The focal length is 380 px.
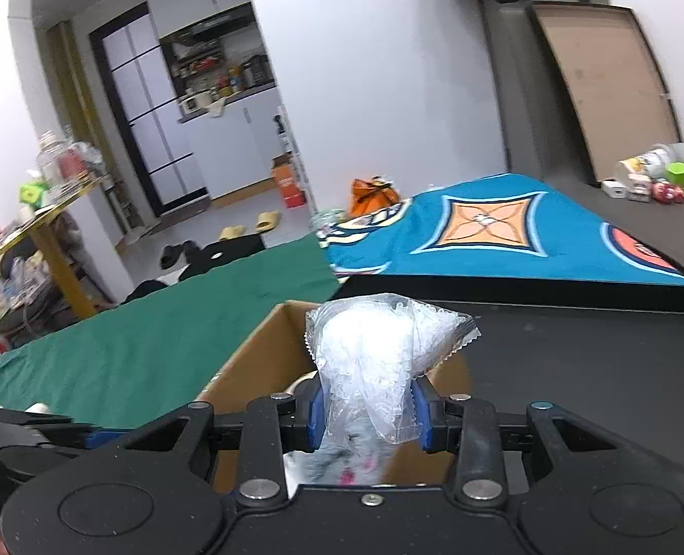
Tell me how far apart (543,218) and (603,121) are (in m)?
0.352

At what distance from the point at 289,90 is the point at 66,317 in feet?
4.313

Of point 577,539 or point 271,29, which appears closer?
point 577,539

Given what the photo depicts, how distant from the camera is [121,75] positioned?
2.547 metres

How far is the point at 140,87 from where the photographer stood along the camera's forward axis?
8.633ft

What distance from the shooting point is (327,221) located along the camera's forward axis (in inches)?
59.79

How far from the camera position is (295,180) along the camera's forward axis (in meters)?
2.149

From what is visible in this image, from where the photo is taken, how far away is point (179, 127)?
2856mm

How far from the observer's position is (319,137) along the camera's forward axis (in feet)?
4.912

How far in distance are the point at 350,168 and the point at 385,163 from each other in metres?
0.149

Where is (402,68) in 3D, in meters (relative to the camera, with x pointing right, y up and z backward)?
(0.233, 0.860, -1.381)

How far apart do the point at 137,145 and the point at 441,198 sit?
3158 mm

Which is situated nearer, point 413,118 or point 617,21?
point 617,21

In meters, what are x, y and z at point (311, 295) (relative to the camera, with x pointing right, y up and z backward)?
(-0.042, -0.025, -0.528)

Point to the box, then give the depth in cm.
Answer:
[260, 350], 29.9 cm

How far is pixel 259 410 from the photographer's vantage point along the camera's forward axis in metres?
0.089

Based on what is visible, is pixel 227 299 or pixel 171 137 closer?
pixel 227 299

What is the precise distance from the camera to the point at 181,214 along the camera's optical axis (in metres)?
3.015
